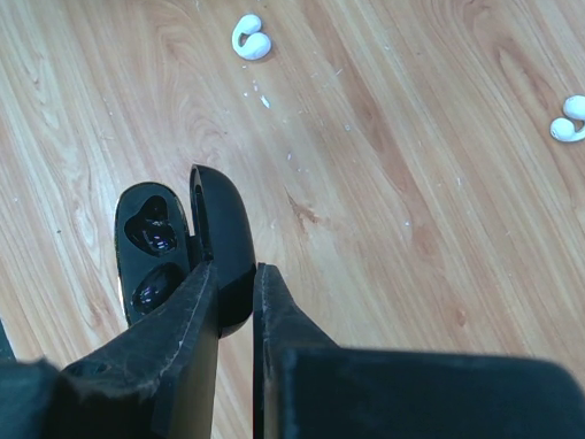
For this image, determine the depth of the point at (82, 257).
Roughly 30.3 centimeters from the viewpoint.

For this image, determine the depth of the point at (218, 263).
Roughly 13.8 centimeters from the viewpoint.

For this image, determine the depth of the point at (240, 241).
Roughly 14.1 centimeters from the viewpoint.

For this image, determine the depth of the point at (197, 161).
Roughly 30.9 centimeters from the viewpoint.

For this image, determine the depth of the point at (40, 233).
Roughly 30.4 centimeters from the viewpoint.

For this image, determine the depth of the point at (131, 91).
Roughly 31.2 centimeters from the viewpoint.

